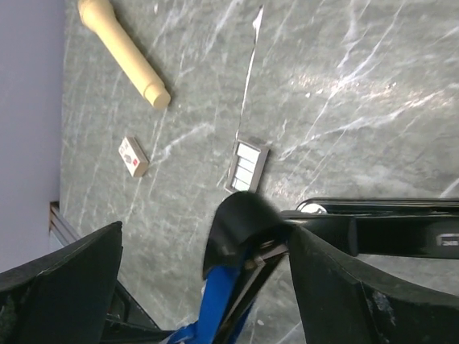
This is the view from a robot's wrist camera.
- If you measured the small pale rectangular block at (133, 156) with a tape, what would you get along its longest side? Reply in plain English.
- Probably 2.3 inches.
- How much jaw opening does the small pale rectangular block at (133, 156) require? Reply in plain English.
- Just about 1.3 inches.
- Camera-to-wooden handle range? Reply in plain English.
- About 15.1 inches.
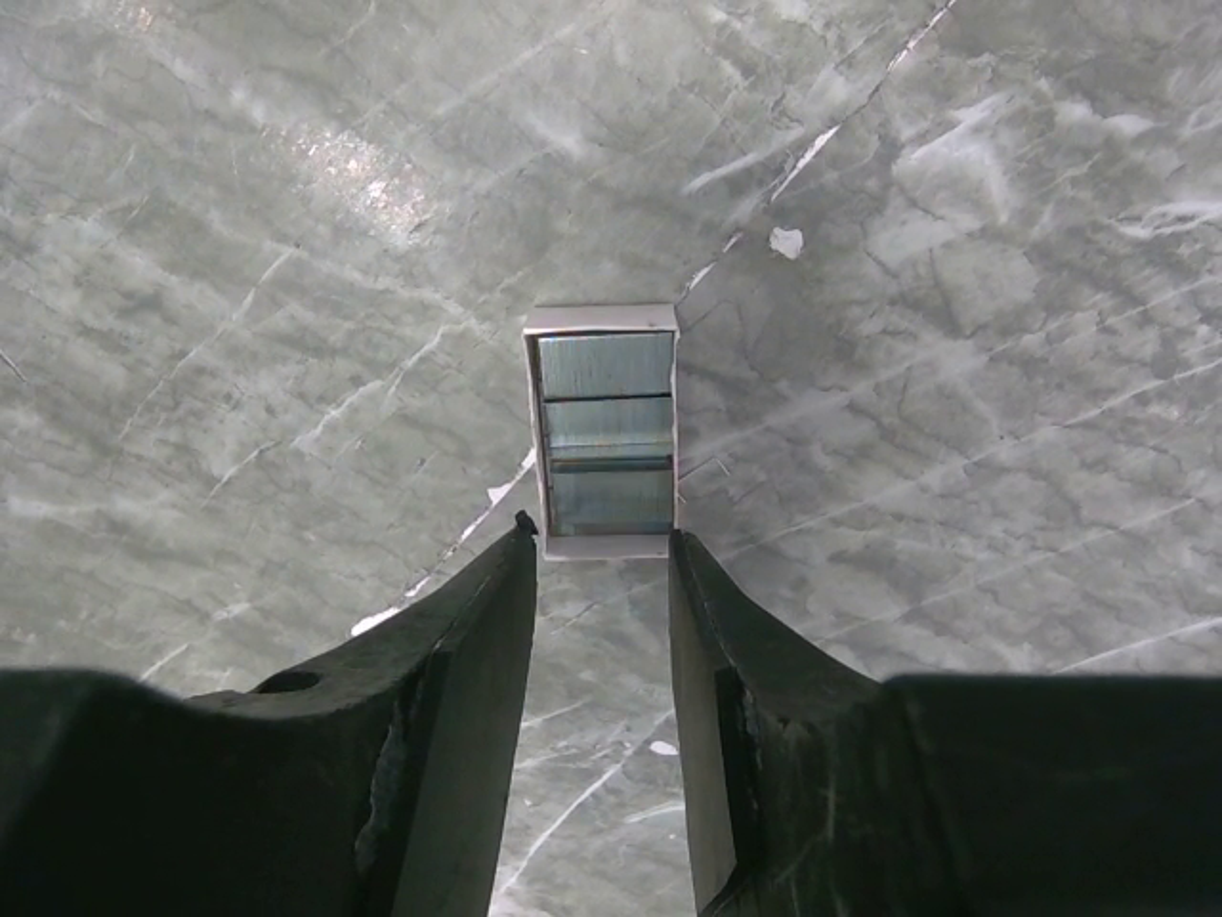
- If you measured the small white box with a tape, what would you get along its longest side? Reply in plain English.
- Probably 2.2 inches.
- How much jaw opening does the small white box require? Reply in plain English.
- Just about 1.1 inches.
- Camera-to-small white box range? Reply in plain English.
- About 5.7 inches.
